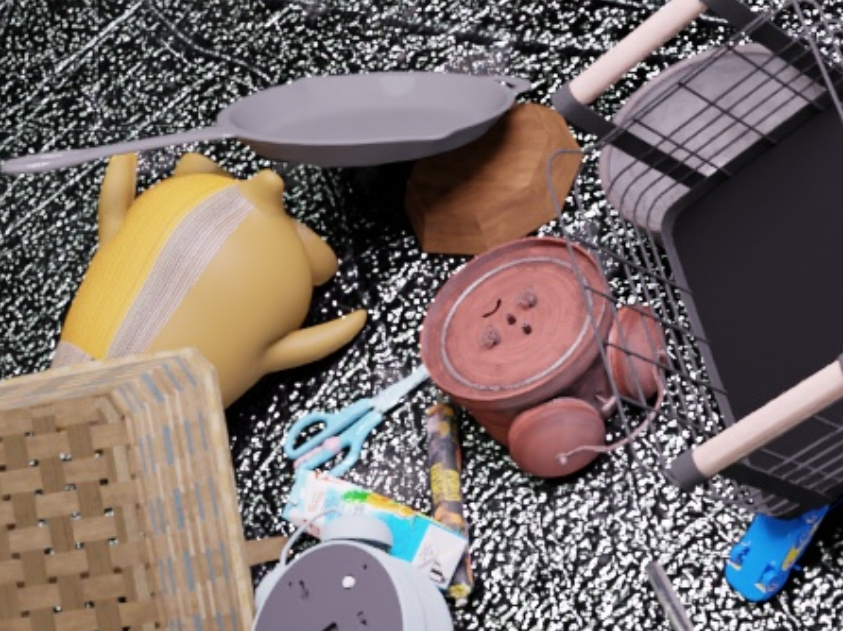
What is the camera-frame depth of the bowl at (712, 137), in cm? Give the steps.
Edges: (609, 203), (784, 60)
True size across the view ≈ 13.6 cm
Size in the image = √((784 − 609)² + (203 − 60)²) = 226 px
Focal length ≈ 1730 px
Distance = focal length × true size / size in the image = 1730 × 13.6 / 226 = 104.1 cm
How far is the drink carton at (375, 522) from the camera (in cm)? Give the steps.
Edges: (289, 492), (460, 562)
True size across the view ≈ 10.9 cm
Size in the image = √((460 − 289)² + (562 − 492)²) = 185 px
Distance = focal length × true size / size in the image = 1730 × 10.9 / 185 = 101.9 cm
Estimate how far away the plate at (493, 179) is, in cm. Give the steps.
Edges: (415, 233), (578, 141)
True size across the view ≈ 12.6 cm
Size in the image = √((578 − 415)² + (233 − 141)²) = 187 px
Distance = focal length × true size / size in the image = 1730 × 12.6 / 187 = 116.6 cm
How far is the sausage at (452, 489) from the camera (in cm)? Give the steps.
Edges: (437, 400), (459, 606)
True size across the view ≈ 12.4 cm
Size in the image = √((459 − 437)² + (606 − 400)²) = 207 px
Distance = focal length × true size / size in the image = 1730 × 12.4 / 207 = 103.6 cm
